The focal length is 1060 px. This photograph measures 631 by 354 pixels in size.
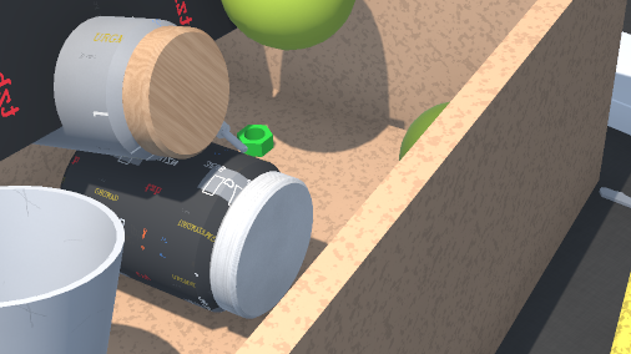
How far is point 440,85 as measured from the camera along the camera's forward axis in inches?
24.76

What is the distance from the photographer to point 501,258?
47.9 centimetres

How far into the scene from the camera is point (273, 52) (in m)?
0.69

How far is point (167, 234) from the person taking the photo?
0.51m

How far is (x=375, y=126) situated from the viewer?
0.67 metres

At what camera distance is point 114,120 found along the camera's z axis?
46.9cm

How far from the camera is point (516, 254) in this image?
501mm

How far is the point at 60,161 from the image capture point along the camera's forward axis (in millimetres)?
645

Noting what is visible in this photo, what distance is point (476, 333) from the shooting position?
48.0 cm
